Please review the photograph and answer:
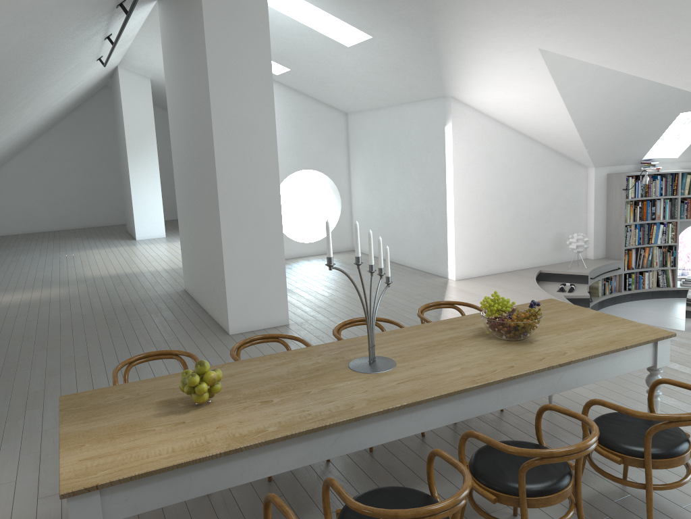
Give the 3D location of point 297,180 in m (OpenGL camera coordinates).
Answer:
(-1.48, 1.86, -18.35)

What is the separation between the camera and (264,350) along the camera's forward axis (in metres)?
6.07

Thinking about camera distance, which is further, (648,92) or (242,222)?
(648,92)

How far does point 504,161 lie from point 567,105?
66.5 inches

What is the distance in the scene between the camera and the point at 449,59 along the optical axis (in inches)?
276

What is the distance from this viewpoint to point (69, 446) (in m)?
2.54

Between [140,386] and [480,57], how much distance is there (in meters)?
5.17

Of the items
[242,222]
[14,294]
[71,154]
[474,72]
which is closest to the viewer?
[242,222]

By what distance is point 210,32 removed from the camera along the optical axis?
6170 millimetres

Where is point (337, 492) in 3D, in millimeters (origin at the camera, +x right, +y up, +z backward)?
(-30, -956, -2276)

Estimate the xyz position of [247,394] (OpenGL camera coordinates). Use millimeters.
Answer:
(-487, -762, -2987)

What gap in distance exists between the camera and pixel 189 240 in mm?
8232

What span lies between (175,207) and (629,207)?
13.7m

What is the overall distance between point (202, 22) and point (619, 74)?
15.5 ft

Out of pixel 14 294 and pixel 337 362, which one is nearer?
pixel 337 362

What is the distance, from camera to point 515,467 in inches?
109

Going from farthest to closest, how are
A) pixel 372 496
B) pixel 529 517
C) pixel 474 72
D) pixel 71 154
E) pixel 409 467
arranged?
pixel 71 154 → pixel 474 72 → pixel 409 467 → pixel 529 517 → pixel 372 496

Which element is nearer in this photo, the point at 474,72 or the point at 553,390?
the point at 553,390

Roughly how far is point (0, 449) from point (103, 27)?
4.90 metres

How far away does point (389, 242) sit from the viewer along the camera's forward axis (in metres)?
10.4

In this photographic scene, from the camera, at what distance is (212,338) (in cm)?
656

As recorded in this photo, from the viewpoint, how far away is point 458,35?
6.27 metres

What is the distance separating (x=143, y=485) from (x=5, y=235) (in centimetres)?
1718
